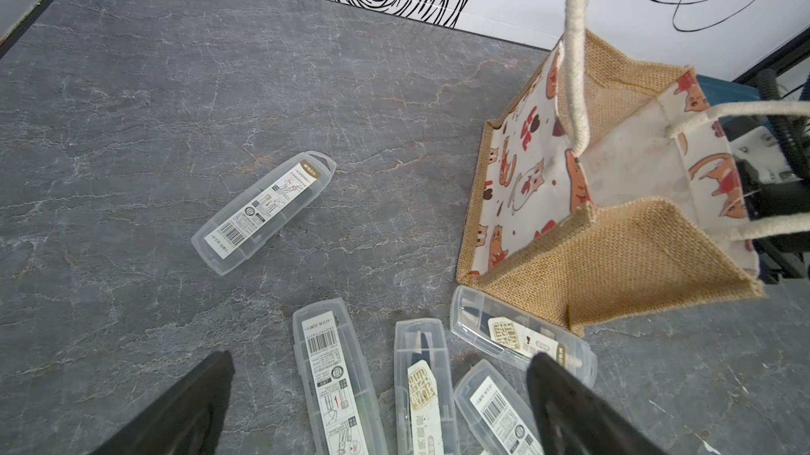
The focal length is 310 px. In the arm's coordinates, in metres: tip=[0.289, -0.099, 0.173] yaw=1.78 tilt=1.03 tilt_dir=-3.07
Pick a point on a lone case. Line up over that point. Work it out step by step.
Lone case: pixel (266, 213)
Going straight down, the gripper lands at: (331, 376)
Error right in the image ≈ -0.066 m
Error up in the image ≈ 0.115 m
Image right, in the arm's axes = (cos(yaw), sin(yaw)) = (cos(1.78), sin(1.78)) = (-0.208, 0.978)
Image up, in the arm's axes = (-sin(yaw), cos(yaw)) = (-0.978, -0.208)
Move = error right × image right + error up × image up = -0.066 × (-0.208, 0.978) + 0.115 × (-0.978, -0.208) = (-0.099, -0.088) m
Target = tip + move = (0.289, -0.099) + (-0.099, -0.088) = (0.190, -0.187) m
Length of the move = √((-0.099)² + (-0.088)²) = 0.132 m
Lined up already (within 0.02 m)? 0.132 ≥ 0.02, so no
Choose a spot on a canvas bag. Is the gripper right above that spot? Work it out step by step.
Canvas bag: pixel (618, 253)
Going straight down, the gripper lands at: (331, 376)
Error right in the image ≈ 0.201 m
Error up in the image ≈ 0.075 m
Image right, in the arm's axes = (cos(yaw), sin(yaw)) = (cos(1.78), sin(1.78)) = (-0.208, 0.978)
Image up, in the arm's axes = (-sin(yaw), cos(yaw)) = (-0.978, -0.208)
Move = error right × image right + error up × image up = 0.201 × (-0.208, 0.978) + 0.075 × (-0.978, -0.208) = (-0.115, 0.181) m
Target = tip + move = (0.289, -0.099) + (-0.115, 0.181) = (0.174, 0.082) m
Length of the move = √((-0.115)² + 0.181²) = 0.214 m
Lined up (within 0.02 m)? 0.214 ≥ 0.02, so no
